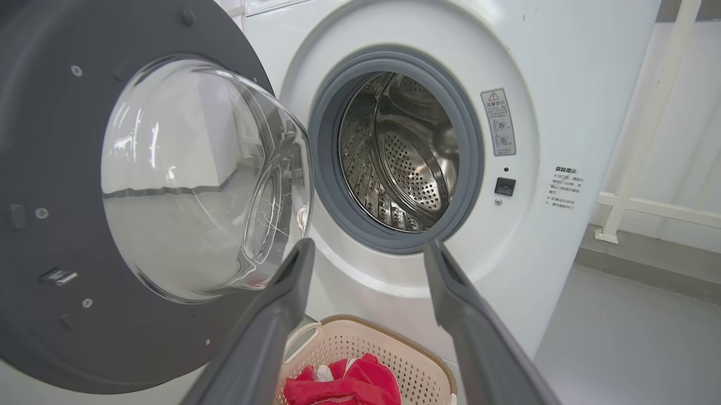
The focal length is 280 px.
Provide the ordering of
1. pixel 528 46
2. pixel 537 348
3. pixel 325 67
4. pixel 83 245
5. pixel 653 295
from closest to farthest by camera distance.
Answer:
pixel 83 245, pixel 528 46, pixel 537 348, pixel 325 67, pixel 653 295

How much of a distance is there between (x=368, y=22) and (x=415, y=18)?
0.072m

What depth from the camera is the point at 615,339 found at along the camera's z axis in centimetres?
65.3

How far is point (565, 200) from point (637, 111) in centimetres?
86.5

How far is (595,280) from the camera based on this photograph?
856 mm

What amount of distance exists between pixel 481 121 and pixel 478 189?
0.297 ft

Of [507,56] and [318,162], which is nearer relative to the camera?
[507,56]

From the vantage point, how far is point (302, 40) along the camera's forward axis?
44.1 centimetres

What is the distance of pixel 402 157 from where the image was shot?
77.3 cm

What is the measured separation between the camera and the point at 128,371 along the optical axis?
0.783 feet

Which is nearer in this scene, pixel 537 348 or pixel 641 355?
pixel 537 348

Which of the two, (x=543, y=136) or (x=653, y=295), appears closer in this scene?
(x=543, y=136)

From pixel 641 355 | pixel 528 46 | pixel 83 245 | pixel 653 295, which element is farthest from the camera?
pixel 653 295

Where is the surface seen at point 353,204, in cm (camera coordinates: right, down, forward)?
(-1.0, 1.1, 59.8)

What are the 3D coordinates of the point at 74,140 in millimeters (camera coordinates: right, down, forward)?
(-205, -42, 190)

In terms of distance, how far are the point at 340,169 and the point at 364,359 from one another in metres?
0.370

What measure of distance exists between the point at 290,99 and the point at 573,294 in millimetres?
954

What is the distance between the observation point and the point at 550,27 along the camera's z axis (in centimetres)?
26.3

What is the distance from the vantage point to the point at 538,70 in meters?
0.280

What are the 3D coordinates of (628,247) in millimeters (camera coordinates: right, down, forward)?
(923, 165, 899)

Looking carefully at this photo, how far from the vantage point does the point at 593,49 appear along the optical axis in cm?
24.9

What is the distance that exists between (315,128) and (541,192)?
0.372 meters

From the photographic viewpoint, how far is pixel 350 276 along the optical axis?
1.829 feet
